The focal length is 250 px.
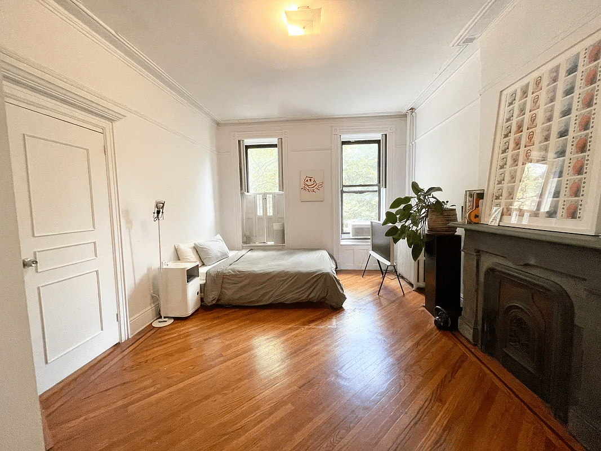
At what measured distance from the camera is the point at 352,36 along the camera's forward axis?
2305 mm

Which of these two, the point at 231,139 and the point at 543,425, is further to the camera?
the point at 231,139

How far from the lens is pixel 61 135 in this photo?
1.86 meters

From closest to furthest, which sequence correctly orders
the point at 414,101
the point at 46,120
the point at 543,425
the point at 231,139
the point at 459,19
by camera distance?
the point at 543,425 → the point at 46,120 → the point at 459,19 → the point at 414,101 → the point at 231,139

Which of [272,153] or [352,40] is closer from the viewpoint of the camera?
[352,40]

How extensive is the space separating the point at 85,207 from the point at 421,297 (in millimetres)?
3808

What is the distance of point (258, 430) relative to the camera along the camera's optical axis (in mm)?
1435

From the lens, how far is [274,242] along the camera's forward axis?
191 inches

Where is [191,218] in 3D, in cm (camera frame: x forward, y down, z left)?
(369, -10, 162)

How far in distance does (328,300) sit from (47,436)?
244cm

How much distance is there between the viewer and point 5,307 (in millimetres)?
677

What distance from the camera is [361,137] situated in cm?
468

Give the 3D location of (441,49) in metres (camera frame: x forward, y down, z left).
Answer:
(2.55, -1.80, -1.44)

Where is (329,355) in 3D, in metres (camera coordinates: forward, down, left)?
(2.14, 1.12, -0.25)

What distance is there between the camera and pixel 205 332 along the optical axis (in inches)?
101

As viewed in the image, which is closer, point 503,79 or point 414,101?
point 503,79

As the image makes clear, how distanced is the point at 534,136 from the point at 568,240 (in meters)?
0.80

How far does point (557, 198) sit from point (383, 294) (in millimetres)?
2342

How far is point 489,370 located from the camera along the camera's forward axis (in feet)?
6.24

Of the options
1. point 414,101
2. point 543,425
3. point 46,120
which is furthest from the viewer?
point 414,101

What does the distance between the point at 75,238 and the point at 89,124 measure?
953mm

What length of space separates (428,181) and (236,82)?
2914mm

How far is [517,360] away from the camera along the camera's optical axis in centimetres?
178
